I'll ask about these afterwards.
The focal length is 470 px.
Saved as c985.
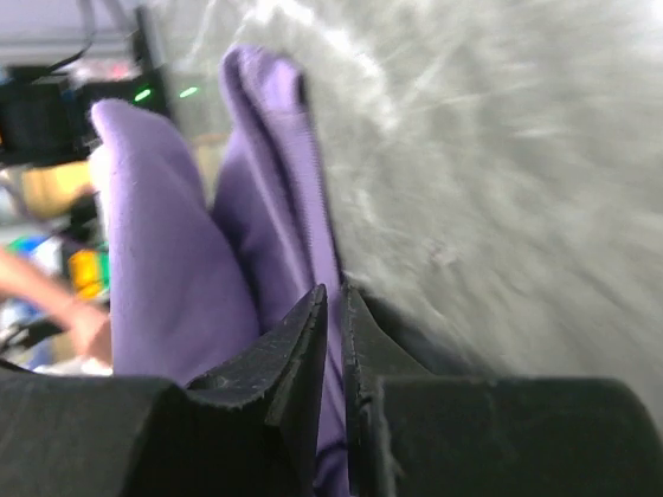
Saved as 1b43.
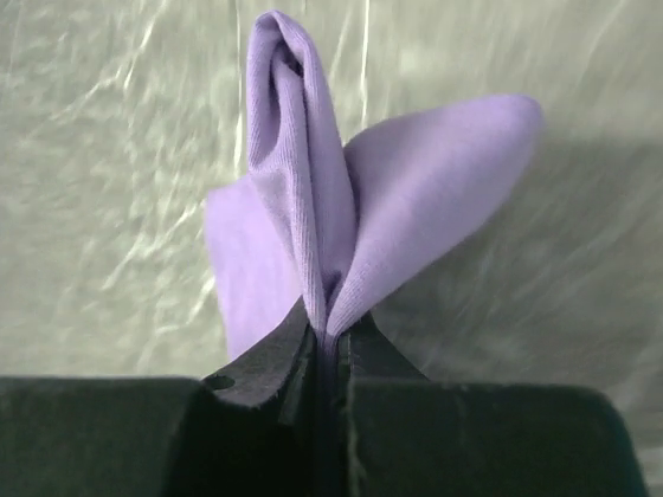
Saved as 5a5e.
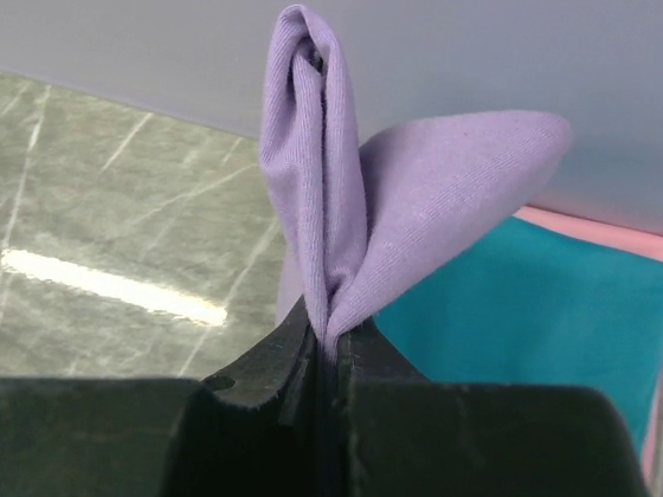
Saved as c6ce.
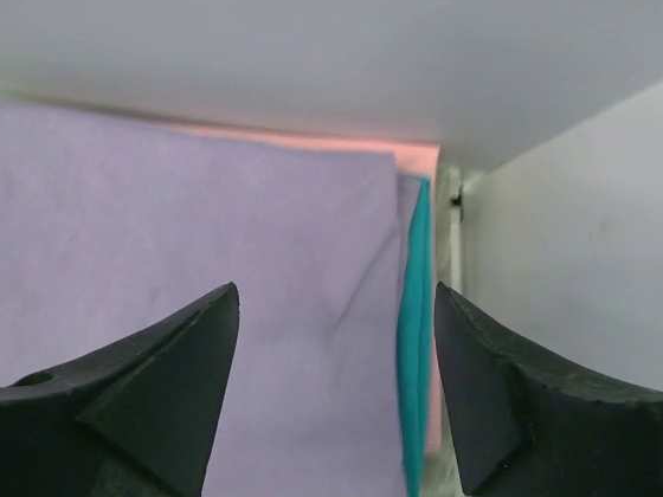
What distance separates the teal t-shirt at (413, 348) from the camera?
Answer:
275 millimeters from the camera.
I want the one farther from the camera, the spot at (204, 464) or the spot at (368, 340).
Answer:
The spot at (368, 340) is farther.
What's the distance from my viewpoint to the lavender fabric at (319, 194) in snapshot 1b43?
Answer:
The lavender fabric at (319, 194) in snapshot 1b43 sits about 113 millimeters away.
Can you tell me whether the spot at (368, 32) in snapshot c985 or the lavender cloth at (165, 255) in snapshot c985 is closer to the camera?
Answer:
The spot at (368, 32) in snapshot c985 is closest.
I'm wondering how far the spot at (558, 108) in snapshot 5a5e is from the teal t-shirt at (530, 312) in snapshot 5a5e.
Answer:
About 167 millimeters, straight-line.
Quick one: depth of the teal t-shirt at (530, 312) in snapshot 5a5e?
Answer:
Depth: 343 millimeters.
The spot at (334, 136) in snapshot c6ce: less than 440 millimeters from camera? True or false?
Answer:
True.
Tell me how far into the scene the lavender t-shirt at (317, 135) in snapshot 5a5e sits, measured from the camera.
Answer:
The camera is 109 millimeters from the lavender t-shirt at (317, 135) in snapshot 5a5e.
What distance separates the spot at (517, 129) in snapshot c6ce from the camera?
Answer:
Approximately 266 millimeters.
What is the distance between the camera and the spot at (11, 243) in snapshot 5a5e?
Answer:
382 millimeters, roughly.
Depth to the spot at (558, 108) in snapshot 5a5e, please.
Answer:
232 millimeters, roughly.
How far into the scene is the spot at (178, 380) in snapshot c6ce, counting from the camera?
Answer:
The depth is 101 millimeters.
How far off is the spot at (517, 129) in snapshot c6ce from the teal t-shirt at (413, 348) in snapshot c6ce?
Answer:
About 143 millimeters, straight-line.
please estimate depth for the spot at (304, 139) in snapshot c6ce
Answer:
I'd say 285 millimeters.
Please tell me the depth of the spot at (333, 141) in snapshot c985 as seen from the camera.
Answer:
142 millimeters.
